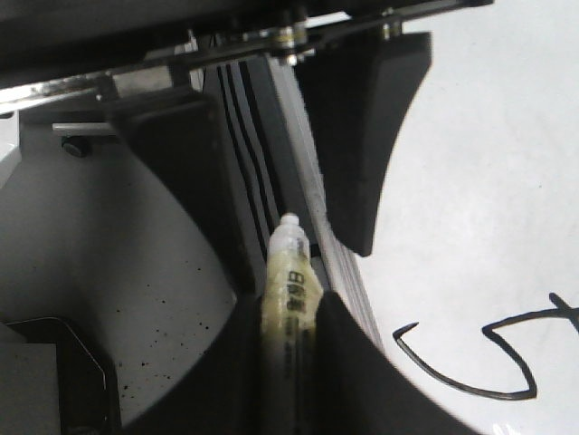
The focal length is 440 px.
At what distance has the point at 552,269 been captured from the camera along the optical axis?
0.240 metres

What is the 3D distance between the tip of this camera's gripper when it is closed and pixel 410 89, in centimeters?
8.3

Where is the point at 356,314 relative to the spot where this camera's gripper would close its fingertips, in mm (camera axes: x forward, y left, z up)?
(157, -39, -34)

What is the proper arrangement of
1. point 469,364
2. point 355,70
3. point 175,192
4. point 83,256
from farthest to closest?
point 83,256
point 469,364
point 355,70
point 175,192

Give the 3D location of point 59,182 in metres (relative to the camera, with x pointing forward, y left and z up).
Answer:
(1.249, 0.654, 0.071)

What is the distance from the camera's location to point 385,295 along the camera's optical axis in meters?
0.274

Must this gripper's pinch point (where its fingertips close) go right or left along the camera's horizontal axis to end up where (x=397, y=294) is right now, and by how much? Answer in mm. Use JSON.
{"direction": "right", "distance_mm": 63}

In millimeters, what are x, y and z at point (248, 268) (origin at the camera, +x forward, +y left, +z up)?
(145, 15, -20)

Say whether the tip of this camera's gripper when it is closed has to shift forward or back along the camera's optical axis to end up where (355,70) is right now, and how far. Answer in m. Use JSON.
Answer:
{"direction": "forward", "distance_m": 0.030}

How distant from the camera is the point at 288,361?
0.094m

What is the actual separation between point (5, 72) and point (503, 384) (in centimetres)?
25.7

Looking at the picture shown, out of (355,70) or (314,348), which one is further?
(355,70)

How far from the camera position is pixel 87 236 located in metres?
1.203

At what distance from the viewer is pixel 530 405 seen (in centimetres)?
23.1

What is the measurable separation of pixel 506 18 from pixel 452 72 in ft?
0.151

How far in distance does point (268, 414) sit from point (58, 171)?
4.431ft

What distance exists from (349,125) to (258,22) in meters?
0.056

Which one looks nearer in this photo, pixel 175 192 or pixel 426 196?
pixel 175 192

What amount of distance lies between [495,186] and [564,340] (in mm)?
90

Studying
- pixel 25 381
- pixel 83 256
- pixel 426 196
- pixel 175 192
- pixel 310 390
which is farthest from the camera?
pixel 83 256

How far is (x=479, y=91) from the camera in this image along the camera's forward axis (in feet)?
0.925

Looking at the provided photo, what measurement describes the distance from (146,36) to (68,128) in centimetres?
132.7

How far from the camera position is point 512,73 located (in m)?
0.276

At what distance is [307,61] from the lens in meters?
0.168

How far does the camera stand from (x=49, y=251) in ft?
3.810

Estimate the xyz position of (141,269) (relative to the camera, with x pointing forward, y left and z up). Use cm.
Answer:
(119.1, 40.6, -16.5)

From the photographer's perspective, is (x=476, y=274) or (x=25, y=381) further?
(x=25, y=381)
